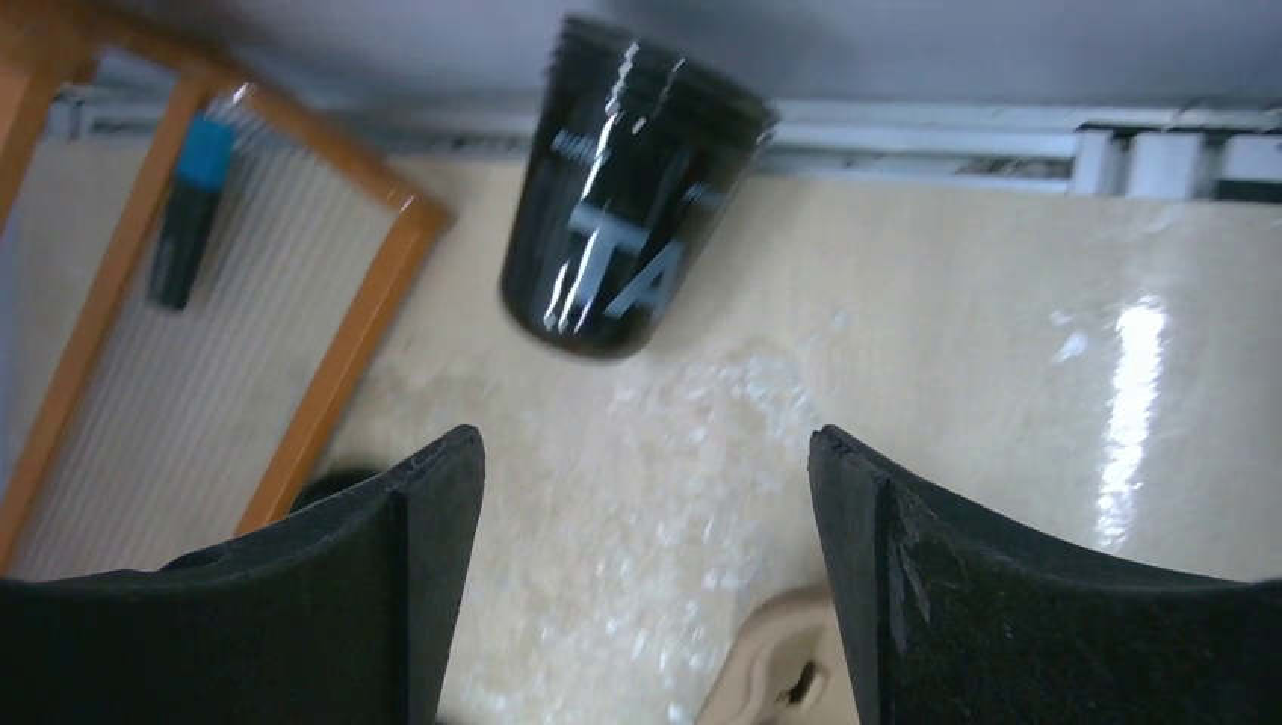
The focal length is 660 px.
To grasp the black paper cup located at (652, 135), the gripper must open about 69 millimeters.
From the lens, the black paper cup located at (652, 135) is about 210 millimeters away.
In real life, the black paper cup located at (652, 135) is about 108 millimeters long.
